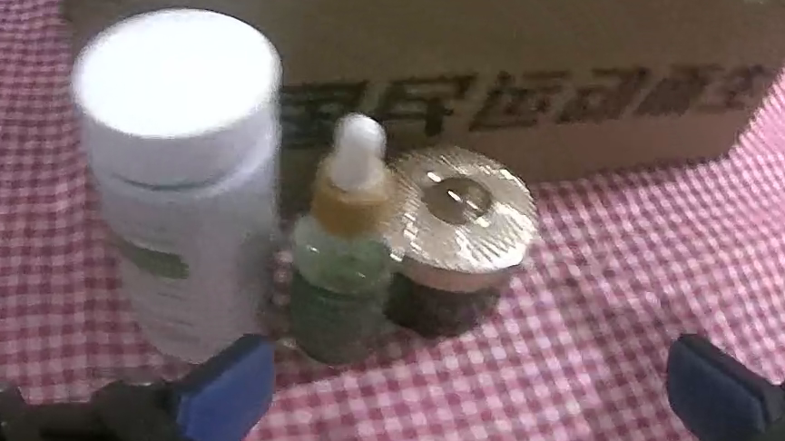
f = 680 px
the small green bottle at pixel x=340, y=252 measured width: 2.9 cm
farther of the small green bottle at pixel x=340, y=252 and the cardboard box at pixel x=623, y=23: the cardboard box
